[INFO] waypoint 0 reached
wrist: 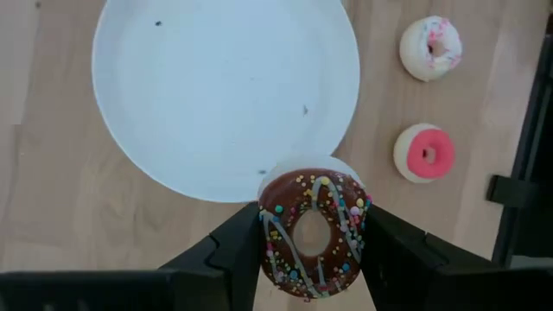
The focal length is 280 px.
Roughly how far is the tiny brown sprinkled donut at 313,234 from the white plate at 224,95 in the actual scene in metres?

0.158 meters

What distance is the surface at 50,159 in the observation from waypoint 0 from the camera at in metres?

0.212 meters

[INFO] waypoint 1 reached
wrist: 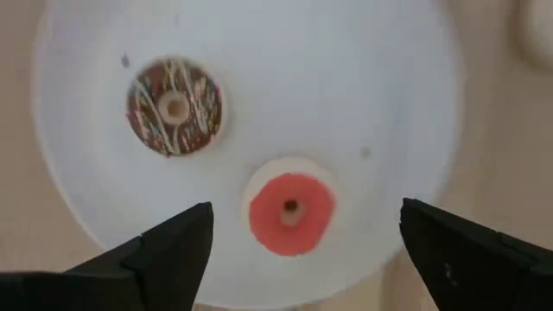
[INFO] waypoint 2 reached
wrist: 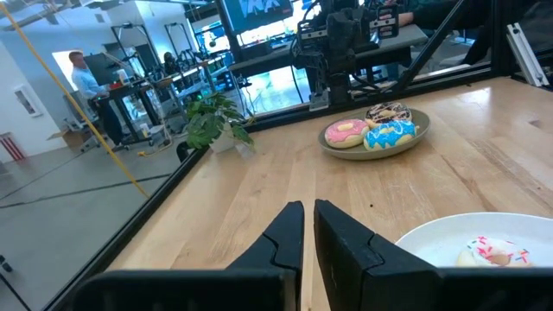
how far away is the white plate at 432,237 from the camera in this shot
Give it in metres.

0.265 meters

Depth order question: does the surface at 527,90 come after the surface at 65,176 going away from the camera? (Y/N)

N

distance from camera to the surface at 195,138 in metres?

0.646 meters

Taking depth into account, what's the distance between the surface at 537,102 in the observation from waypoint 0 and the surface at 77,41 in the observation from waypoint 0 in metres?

0.401 meters

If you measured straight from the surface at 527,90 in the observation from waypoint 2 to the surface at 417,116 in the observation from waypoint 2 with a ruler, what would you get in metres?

0.213 meters

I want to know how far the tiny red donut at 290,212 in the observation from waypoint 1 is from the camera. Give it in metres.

0.131 meters

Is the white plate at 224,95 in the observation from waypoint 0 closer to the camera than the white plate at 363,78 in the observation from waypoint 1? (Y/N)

N

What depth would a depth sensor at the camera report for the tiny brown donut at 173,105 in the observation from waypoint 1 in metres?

0.130 meters

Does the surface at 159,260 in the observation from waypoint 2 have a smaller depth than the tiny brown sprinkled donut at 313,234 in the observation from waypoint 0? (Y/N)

N

